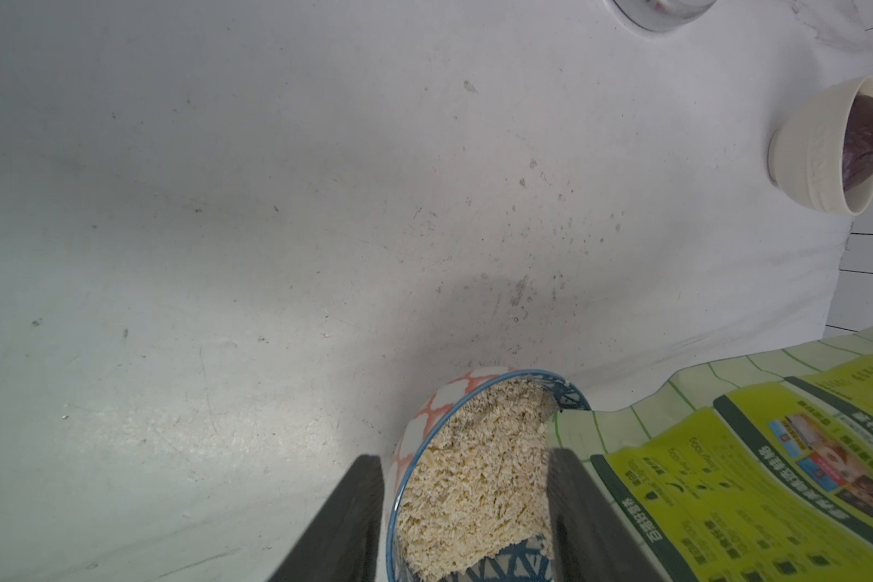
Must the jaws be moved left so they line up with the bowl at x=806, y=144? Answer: no
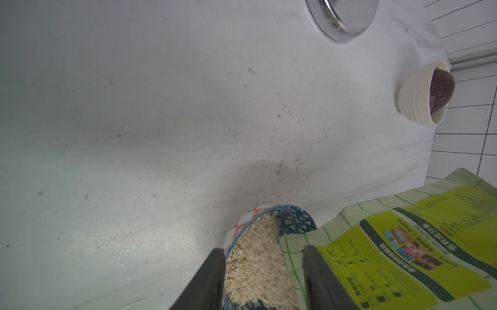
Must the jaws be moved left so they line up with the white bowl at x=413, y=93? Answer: no
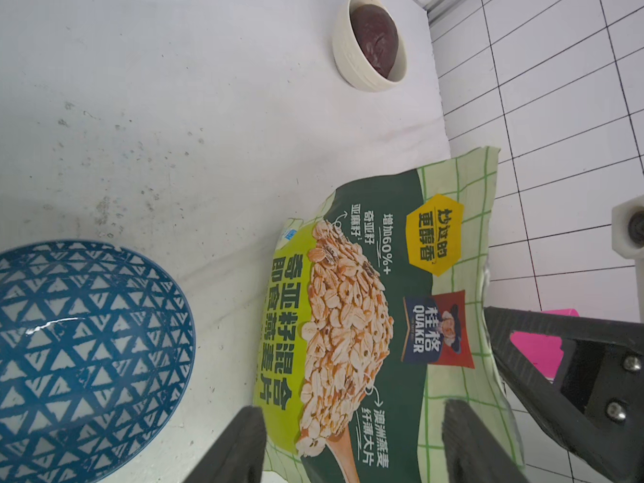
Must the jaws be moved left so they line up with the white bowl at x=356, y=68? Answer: no
